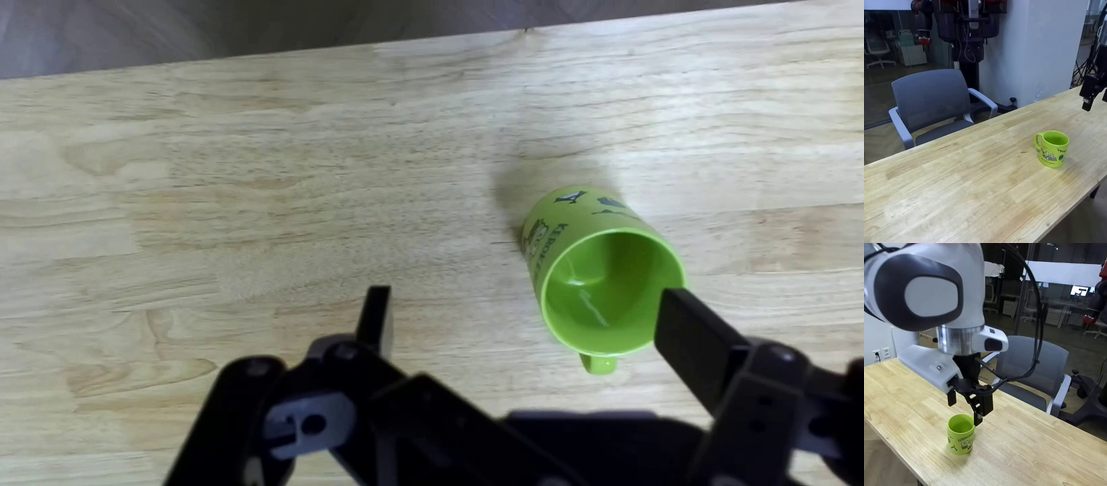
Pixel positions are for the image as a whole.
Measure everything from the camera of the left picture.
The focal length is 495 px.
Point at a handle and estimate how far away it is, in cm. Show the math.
Position in the image: (598, 365)
Edges: (582, 363), (616, 367)
Size in the image = √((616 − 582)² + (367 − 363)²) = 34 px
Physical size ≈ 2.2 cm
Distance = focal length × physical size / size in the image = 495 × 2.2 / 34 = 32.0 cm
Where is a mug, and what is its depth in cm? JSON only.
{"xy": [573, 232], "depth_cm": 28.5}
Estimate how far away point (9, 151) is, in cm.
37.0
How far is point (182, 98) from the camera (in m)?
0.350
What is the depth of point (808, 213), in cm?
36.3
